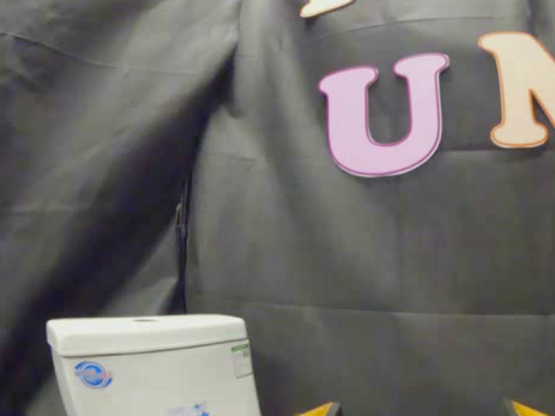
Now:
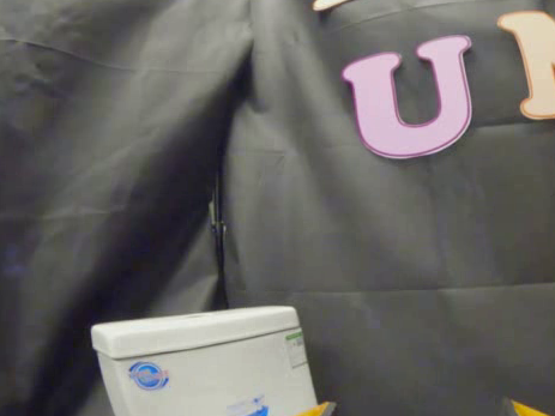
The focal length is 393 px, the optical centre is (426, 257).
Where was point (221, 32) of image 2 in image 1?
[206, 34]
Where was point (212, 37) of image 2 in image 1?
[197, 38]
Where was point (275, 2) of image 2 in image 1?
[266, 5]
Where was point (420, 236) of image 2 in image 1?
[377, 257]
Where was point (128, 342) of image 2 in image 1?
[76, 342]
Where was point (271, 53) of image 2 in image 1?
[254, 57]
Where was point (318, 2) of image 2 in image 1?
[305, 9]
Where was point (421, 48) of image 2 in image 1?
[398, 64]
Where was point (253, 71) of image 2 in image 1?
[234, 75]
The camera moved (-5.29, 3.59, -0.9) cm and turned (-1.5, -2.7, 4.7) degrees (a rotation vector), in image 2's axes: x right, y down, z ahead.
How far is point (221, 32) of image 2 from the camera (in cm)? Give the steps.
In image 1: (206, 34)
Lens distortion: too large to triangulate
Estimated depth ≈ 81.9 cm
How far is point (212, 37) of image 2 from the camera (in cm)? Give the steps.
In image 1: (197, 38)
Lens distortion: too large to triangulate
Estimated depth ≈ 80.0 cm
